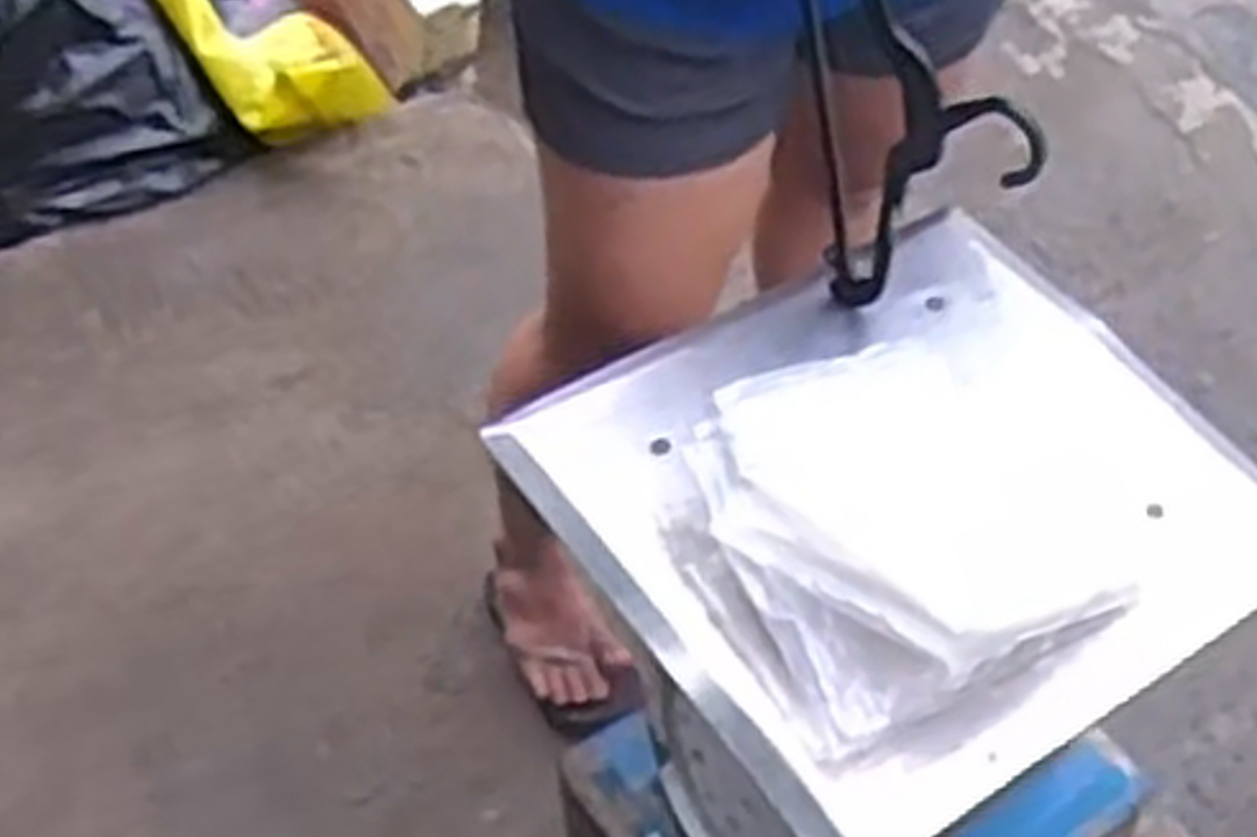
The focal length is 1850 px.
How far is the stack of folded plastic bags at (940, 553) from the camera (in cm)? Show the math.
Endpoints: (772, 370), (943, 715)
Physical size ≈ 22.8 cm
Apparent size = √((943 - 772)² + (715 - 370)²) = 385 px
Distance from the camera = focal length × physical size / apparent size = 1850 × 22.8 / 385 = 109.6 cm
